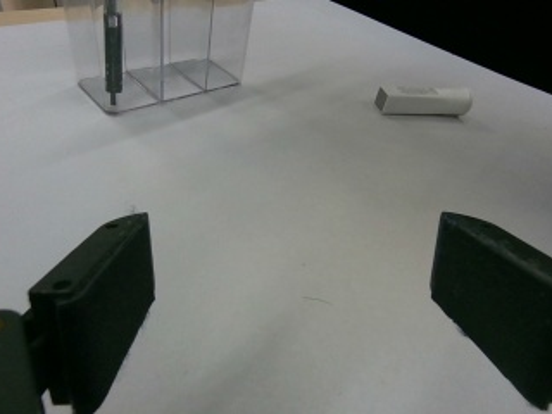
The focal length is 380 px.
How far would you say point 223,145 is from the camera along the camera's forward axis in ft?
0.869

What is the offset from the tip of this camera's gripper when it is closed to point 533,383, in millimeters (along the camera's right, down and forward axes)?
(43, 26, -41)

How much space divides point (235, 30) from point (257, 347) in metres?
0.243

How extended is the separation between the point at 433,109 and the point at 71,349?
0.361m

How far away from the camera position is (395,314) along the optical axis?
7.41 inches

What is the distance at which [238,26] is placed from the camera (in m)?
0.294

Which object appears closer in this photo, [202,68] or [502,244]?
[502,244]

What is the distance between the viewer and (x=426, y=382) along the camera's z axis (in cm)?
16.5

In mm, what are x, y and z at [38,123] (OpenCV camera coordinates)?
(-159, -56, 244)

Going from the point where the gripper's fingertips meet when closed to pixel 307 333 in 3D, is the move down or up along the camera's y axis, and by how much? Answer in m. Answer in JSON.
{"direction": "down", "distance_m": 0.050}

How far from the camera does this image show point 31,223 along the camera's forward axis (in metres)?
0.184

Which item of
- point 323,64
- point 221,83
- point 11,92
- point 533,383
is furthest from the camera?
point 323,64

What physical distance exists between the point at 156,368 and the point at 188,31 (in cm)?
22.4

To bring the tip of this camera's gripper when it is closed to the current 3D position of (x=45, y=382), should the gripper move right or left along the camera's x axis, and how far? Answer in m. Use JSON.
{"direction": "left", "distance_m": 0.046}

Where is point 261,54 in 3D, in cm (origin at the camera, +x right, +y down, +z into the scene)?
(-1.6, -16.3, 40.0)

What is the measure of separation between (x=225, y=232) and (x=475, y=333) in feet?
0.464

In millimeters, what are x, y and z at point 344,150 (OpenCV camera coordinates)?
(52, -43, 291)

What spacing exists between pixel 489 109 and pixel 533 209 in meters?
0.165

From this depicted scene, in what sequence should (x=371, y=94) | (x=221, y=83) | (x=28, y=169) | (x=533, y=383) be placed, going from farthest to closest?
(x=371, y=94)
(x=221, y=83)
(x=28, y=169)
(x=533, y=383)

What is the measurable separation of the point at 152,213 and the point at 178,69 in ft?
0.426

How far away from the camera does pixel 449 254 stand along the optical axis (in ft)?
0.307

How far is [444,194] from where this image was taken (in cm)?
27.4

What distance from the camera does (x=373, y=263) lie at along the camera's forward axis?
0.211m

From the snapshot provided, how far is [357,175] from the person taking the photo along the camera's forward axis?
0.887ft

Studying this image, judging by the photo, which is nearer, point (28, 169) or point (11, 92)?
point (28, 169)

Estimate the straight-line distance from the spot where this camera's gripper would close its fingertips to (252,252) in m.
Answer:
0.089
